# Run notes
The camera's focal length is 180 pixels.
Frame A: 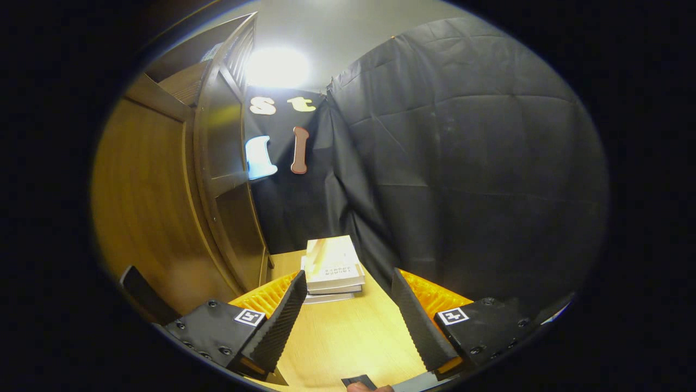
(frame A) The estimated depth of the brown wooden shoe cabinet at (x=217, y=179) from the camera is 0.271 metres.
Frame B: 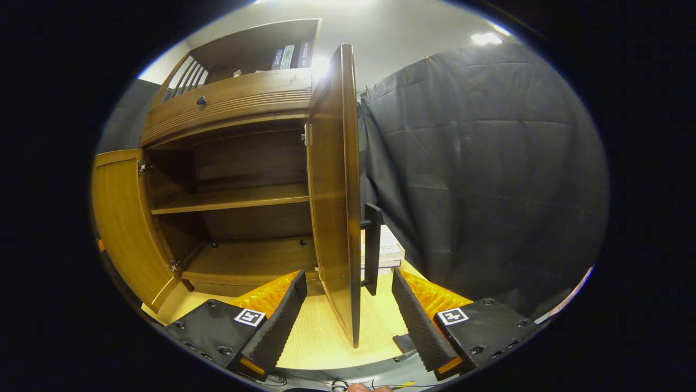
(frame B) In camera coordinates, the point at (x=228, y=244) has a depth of 0.594 metres.
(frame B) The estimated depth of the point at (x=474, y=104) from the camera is 0.538 metres.
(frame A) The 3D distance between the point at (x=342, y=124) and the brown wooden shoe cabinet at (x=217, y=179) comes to 1.108 metres.
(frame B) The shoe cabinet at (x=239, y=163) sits 0.538 metres from the camera.
